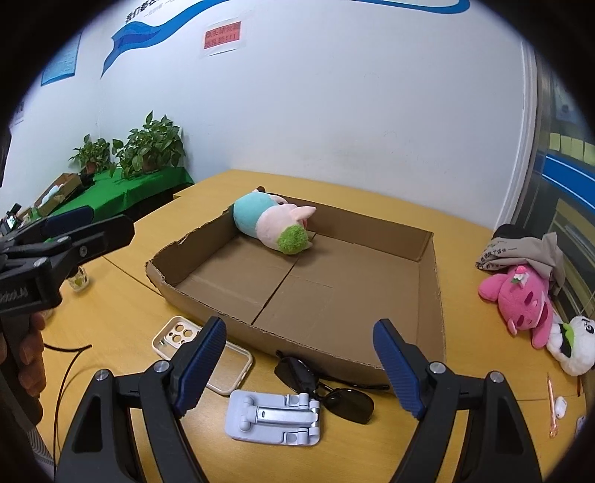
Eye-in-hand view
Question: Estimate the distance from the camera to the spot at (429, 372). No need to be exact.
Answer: The depth of the spot at (429, 372) is 7 centimeters.

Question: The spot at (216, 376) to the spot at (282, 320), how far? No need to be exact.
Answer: A string stretched from the spot at (216, 376) to the spot at (282, 320) would measure 13 centimeters.

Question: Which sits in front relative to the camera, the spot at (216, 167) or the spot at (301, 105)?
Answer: Depth-wise, of the spot at (216, 167) and the spot at (301, 105), the nearer is the spot at (301, 105).

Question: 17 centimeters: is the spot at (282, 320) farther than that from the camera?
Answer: Yes

